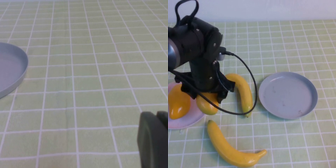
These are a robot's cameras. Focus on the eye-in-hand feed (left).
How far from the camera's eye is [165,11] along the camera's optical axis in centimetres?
60.3

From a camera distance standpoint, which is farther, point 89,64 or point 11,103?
point 89,64

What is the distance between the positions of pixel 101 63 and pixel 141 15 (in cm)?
25.9

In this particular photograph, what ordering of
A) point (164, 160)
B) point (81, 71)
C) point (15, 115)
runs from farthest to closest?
point (81, 71) > point (15, 115) > point (164, 160)

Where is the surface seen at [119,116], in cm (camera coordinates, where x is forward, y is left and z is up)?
(29.7, -5.0, -4.6)

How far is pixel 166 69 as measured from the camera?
0.389 m

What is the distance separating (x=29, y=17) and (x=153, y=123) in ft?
1.670

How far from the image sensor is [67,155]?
0.246 metres

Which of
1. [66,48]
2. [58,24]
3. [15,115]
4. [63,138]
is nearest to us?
[63,138]

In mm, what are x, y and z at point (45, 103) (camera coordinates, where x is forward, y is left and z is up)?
(309, 58, -28)

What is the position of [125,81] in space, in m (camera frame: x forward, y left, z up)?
(0.358, -0.069, 0.004)

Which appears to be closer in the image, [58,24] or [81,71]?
[81,71]

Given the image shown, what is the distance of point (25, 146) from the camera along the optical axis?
252 millimetres

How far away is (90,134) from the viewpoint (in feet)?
0.888

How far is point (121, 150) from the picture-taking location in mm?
255

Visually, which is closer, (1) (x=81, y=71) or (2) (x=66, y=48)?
(1) (x=81, y=71)

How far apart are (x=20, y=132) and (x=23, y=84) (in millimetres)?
98

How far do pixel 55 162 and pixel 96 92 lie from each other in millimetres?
132

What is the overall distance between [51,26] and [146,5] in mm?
304

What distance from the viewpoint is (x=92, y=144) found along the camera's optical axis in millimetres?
259

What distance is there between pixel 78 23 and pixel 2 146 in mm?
369

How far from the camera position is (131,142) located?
0.266 m

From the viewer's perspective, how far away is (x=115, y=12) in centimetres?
58.7
